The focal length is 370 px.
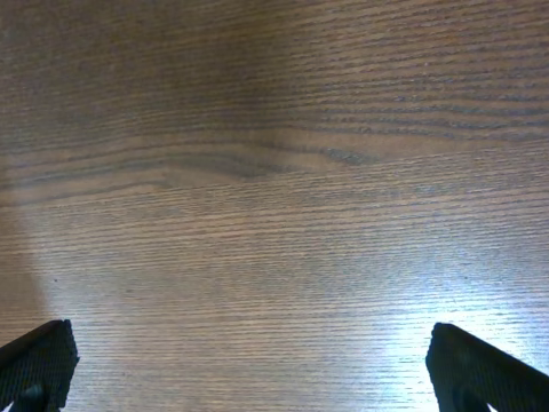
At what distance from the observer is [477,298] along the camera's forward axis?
0.183 meters

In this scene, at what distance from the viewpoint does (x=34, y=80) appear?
18.4cm

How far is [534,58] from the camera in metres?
0.165

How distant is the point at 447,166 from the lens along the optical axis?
175mm

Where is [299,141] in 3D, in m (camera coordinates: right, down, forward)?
(0.011, -0.031, 0.178)

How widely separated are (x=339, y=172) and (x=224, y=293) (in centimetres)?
8.5

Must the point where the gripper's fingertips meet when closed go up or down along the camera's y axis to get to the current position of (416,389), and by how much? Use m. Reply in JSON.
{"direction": "down", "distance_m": 0.059}

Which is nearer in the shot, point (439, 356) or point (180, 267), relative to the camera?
point (439, 356)

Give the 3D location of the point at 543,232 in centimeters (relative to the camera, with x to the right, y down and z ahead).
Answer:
(12.2, 1.2, 17.6)

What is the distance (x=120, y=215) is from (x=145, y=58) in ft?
0.266

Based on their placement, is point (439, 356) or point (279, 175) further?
point (279, 175)

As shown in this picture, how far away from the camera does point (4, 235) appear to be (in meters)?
0.200

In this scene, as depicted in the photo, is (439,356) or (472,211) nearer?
(439,356)

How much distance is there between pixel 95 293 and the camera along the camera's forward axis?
0.200 meters

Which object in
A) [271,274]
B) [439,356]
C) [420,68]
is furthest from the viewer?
[271,274]

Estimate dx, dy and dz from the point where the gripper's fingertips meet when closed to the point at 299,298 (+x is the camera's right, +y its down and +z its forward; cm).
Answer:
(1.9, 1.2, 9.6)

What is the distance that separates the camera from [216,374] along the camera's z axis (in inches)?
7.92

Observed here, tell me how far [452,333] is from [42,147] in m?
0.203

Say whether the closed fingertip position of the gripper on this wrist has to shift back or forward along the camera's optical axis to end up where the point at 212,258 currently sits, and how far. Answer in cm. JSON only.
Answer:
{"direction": "forward", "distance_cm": 9.7}

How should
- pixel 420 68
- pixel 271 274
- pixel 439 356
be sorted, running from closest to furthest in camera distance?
pixel 439 356, pixel 420 68, pixel 271 274

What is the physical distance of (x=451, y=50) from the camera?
167 mm

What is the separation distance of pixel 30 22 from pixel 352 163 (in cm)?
17.8

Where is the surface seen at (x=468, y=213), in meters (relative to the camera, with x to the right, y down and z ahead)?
(0.089, 0.003, 0.177)

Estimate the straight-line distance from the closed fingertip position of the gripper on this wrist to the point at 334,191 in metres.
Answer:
0.102

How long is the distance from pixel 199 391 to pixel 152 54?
181 millimetres

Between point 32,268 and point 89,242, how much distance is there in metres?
0.041

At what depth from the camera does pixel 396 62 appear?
0.169 m
